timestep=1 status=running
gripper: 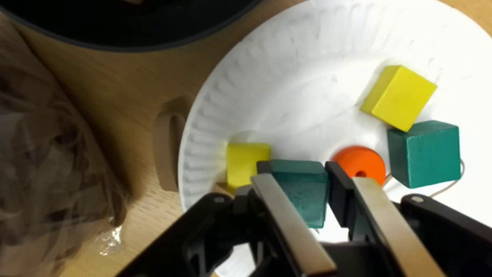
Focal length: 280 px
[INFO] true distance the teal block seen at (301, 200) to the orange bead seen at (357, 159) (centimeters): 5.3
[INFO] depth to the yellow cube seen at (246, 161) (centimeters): 17.7
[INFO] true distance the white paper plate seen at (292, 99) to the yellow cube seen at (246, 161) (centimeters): 4.9
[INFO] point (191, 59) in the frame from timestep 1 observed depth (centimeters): 17.8
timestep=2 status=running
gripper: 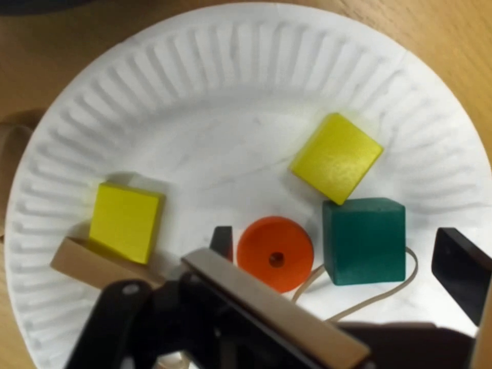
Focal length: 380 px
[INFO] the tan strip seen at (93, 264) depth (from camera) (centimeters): 16.9
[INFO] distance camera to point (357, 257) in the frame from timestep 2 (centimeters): 15.9
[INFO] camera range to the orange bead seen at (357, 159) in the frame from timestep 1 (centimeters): 18.1
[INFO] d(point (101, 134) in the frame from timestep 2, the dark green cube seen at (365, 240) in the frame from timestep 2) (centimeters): 12.2
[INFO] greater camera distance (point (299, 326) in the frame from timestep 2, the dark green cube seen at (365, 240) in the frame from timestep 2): dark green cube seen at (365, 240) in the frame from timestep 2
